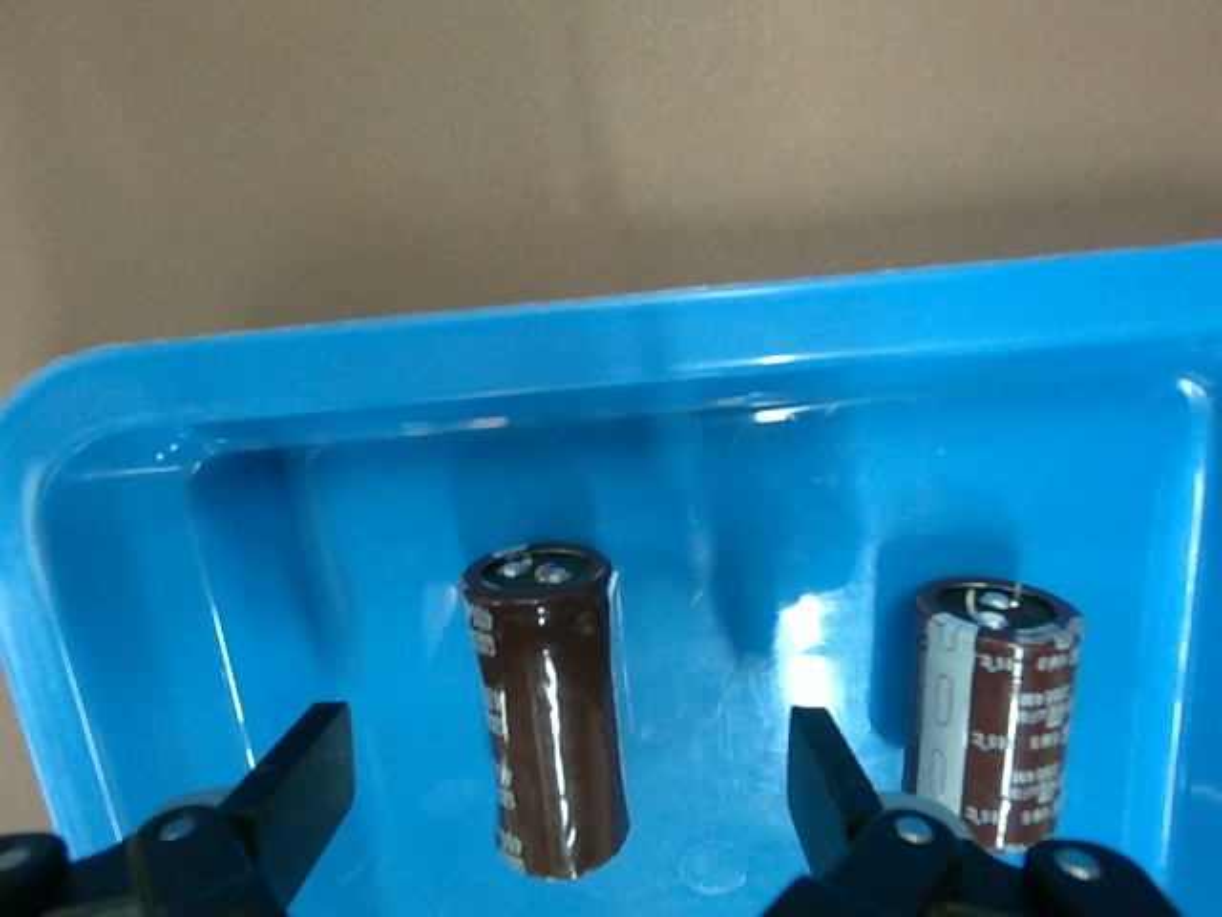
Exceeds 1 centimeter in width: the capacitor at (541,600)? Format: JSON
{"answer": true}
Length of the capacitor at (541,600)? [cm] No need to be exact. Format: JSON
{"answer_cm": 7}
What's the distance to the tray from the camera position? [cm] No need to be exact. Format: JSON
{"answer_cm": 16}
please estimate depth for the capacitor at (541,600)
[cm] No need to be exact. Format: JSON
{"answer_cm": 13}
